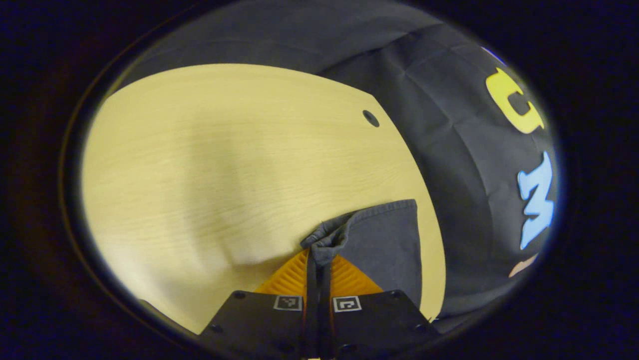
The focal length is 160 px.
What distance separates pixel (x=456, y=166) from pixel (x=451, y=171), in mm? 39 mm
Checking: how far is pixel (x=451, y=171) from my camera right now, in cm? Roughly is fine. 56 cm
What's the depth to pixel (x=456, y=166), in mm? 534 mm
